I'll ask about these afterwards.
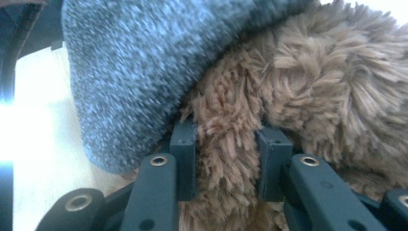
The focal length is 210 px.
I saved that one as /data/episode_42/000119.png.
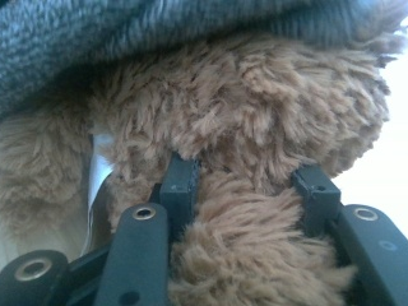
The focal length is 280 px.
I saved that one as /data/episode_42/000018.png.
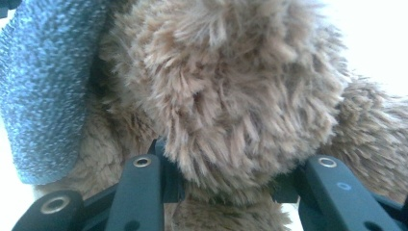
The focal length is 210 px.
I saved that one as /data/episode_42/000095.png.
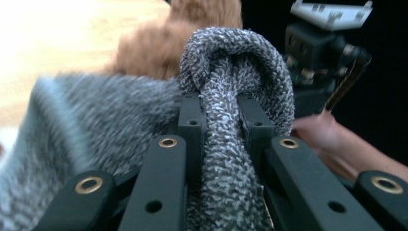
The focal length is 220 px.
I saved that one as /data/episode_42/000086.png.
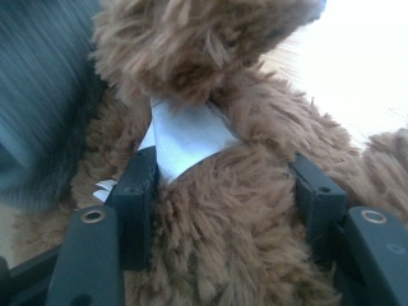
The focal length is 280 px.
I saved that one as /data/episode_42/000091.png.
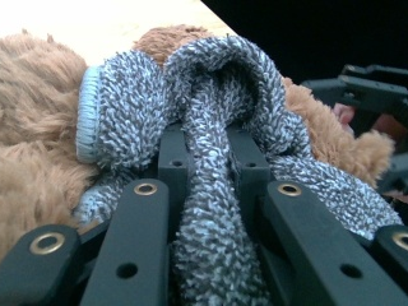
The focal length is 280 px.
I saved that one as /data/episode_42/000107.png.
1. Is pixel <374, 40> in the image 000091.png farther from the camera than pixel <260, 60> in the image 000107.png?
yes
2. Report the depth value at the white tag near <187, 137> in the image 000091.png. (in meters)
0.093
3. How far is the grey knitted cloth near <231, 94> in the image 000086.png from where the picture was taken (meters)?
0.103
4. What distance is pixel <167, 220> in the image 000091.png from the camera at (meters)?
0.079
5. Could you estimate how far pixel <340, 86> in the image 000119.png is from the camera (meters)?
0.077
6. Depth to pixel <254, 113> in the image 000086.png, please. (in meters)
0.091
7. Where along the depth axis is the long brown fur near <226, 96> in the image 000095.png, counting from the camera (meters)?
0.069
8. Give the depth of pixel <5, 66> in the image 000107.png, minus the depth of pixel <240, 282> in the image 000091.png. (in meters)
0.026
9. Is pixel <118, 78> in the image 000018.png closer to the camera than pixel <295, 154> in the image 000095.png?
no
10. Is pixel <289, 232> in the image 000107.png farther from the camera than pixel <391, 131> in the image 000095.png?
no
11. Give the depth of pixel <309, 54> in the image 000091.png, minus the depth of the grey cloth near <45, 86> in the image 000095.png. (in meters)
0.293
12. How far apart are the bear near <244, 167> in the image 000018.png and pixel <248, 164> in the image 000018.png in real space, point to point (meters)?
0.002
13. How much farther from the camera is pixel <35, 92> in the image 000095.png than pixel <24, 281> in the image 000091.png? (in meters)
0.023
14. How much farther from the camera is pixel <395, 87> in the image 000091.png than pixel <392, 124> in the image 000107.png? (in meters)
0.073
